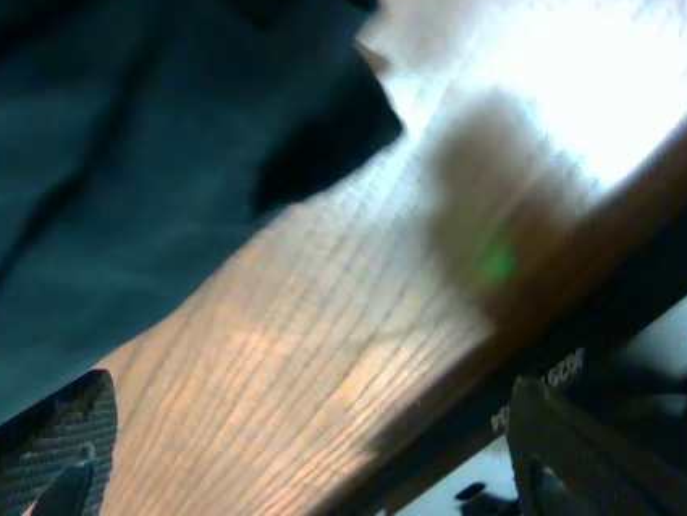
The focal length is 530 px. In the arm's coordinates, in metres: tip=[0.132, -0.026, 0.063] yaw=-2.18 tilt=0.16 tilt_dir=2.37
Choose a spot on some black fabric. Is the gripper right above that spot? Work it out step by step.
Black fabric: pixel (84, 93)
Spot straight below the gripper: (320, 192)
Offset right in the picture: about -0.066 m
Offset up in the picture: about 0.030 m
Picture right, in the arm's axes = (cos(yaw), sin(yaw)) = (cos(-2.18), sin(-2.18)) = (-0.572, -0.820)
Picture up, in the arm's axes = (-sin(yaw), cos(yaw)) = (0.820, -0.572)
Move = offset right * picture right + offset up * picture up = -0.066 * (-0.572, -0.820) + 0.030 * (0.820, -0.572) = (0.062, 0.037) m
New position = tip + move = (0.132, -0.026) + (0.062, 0.037) = (0.194, 0.011) m
Length of the move = sqrt(0.062^2 + 0.037^2) = 0.072 m
Lined up (within 0.02 m)? 0.072 >= 0.02, so no
